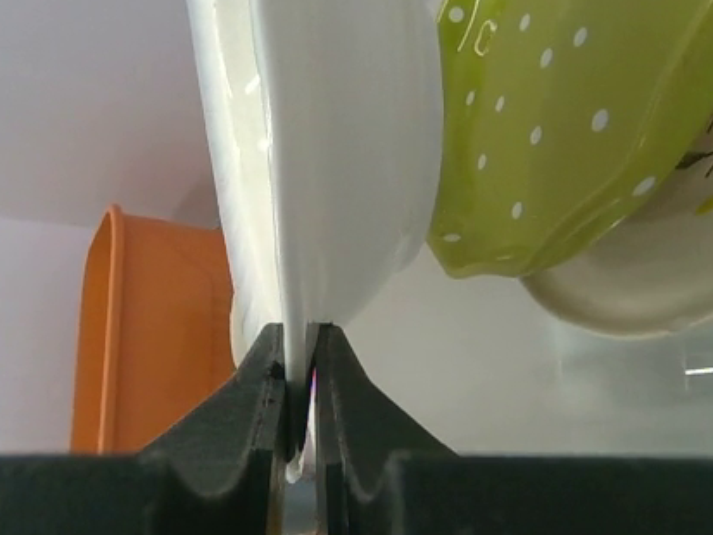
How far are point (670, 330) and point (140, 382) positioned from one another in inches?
20.72

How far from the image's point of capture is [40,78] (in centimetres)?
60.3

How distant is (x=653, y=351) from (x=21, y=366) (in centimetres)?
81.5

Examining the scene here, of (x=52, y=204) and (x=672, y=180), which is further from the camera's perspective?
(x=52, y=204)

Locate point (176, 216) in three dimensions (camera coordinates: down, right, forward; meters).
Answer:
(-0.072, -0.253, 0.937)

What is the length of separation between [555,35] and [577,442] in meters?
0.194

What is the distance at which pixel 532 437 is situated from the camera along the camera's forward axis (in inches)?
14.39

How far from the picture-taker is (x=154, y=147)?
0.746 meters

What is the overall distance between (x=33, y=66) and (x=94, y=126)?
11.2 centimetres

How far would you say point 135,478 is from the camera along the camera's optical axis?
0.034 m

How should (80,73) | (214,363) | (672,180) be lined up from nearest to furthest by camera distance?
(672,180) < (80,73) < (214,363)

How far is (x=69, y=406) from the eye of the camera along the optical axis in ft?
2.923

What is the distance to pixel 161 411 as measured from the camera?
645mm

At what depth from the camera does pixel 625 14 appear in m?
0.214

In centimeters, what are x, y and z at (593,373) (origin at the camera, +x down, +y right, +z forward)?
(5.1, 11.2, 33.3)

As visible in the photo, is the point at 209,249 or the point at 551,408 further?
the point at 209,249

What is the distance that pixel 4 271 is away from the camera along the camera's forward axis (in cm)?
89.0

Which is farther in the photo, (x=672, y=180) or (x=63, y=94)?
(x=63, y=94)

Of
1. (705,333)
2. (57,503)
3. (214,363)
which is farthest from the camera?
(214,363)

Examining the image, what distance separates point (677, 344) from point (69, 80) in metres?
0.550

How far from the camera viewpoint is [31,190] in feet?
2.727

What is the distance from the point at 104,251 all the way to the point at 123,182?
0.094 metres

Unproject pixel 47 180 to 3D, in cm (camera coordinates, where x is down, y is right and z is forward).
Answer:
(-10.7, -38.1, 80.7)
